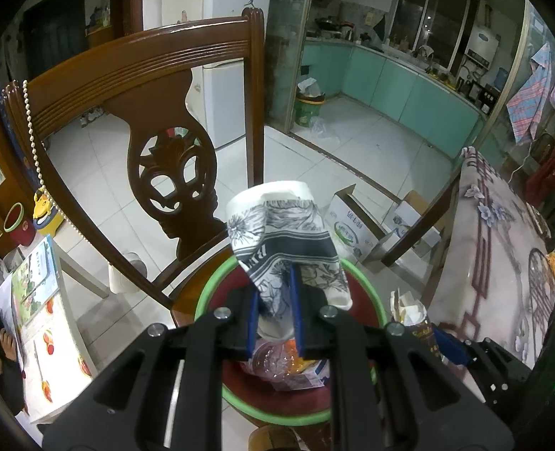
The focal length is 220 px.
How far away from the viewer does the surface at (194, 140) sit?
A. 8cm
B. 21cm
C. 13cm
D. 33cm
D
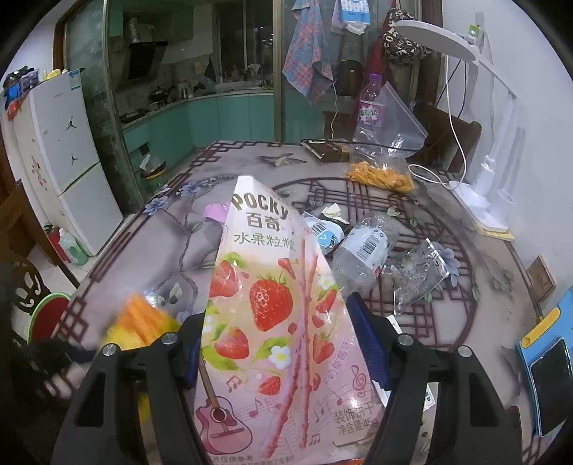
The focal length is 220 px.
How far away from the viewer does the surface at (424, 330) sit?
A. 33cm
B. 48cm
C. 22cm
C
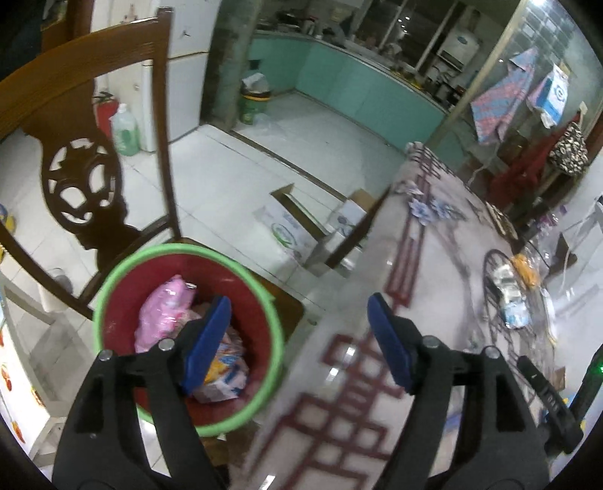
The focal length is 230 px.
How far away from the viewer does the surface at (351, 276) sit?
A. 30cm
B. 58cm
A
